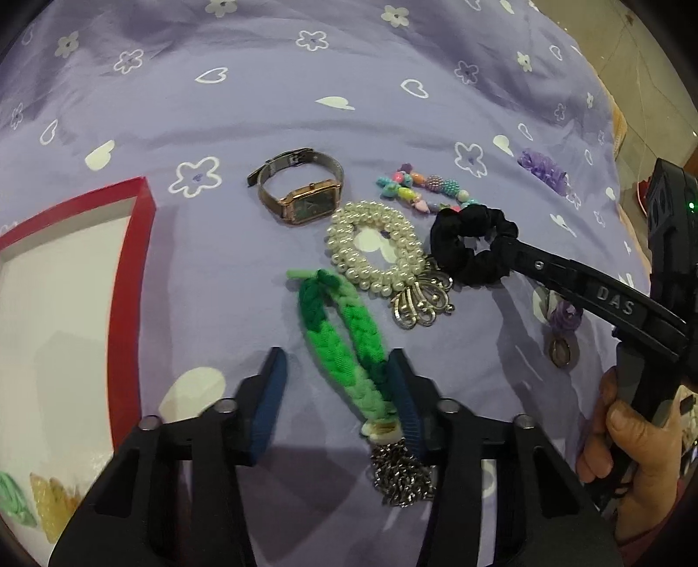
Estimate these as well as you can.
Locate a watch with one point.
(305, 196)
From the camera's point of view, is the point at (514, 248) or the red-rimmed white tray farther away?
the point at (514, 248)
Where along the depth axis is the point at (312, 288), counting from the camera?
roughly 5.2 in
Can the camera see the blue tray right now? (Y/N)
N
